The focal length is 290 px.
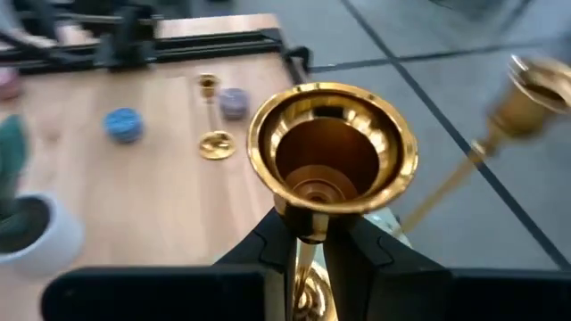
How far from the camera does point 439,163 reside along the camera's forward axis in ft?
5.510

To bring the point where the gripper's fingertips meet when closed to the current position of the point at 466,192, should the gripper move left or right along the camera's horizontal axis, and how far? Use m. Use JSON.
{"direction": "right", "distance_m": 0.989}

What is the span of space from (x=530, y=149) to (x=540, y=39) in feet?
4.863

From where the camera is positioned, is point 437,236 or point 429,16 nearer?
point 437,236

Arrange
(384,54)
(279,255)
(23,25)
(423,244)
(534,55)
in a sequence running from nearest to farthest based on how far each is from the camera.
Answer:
(279,255) → (23,25) → (423,244) → (384,54) → (534,55)

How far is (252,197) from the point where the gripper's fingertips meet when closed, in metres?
0.399

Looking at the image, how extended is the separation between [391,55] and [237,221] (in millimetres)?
2223

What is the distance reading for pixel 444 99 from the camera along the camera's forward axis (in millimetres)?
2017

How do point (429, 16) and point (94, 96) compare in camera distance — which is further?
point (429, 16)

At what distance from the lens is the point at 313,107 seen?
0.080 m

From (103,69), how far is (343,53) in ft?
6.217

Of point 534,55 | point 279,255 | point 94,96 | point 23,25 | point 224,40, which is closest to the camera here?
point 279,255

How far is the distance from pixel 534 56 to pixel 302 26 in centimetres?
198.2

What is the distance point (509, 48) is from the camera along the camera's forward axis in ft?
8.118

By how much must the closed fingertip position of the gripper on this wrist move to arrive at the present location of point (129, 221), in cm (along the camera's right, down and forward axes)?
(-25.4, 8.1, 34.7)

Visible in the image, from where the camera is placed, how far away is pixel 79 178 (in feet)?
1.616

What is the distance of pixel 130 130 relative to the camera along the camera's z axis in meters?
0.522

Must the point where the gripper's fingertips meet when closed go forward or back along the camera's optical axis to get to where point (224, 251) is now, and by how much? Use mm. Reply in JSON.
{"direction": "forward", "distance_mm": 333}

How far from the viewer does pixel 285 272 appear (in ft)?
0.203

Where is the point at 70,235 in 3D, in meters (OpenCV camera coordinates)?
(-0.298, 0.108, 0.401)

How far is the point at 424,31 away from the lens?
2.526 metres

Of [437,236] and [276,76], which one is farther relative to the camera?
[437,236]

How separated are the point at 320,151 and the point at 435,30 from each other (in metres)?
3.023

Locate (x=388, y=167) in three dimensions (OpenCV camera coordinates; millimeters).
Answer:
(25, 2, 70)

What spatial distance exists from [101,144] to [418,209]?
4.710 ft

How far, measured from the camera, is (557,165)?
5.735ft

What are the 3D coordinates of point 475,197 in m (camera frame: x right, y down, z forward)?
(1.037, 0.212, 1.563)
